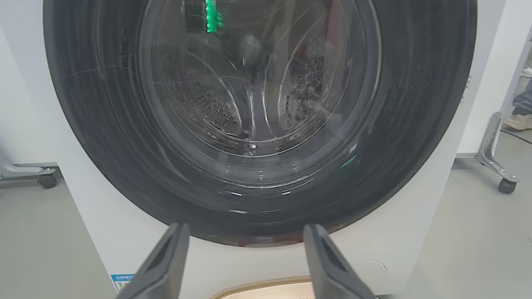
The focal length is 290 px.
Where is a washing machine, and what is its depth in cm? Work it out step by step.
Pixel: (247, 99)
Edges: (50, 141), (458, 141)
Size in the image = 458 - 50 = 408 px
Physical size ≈ 54.0 cm
Depth = focal length · physical size / size in the image = 290 · 54.0 / 408 = 38.4 cm
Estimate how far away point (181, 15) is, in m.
0.321
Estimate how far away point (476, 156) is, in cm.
103.3
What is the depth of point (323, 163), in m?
0.413
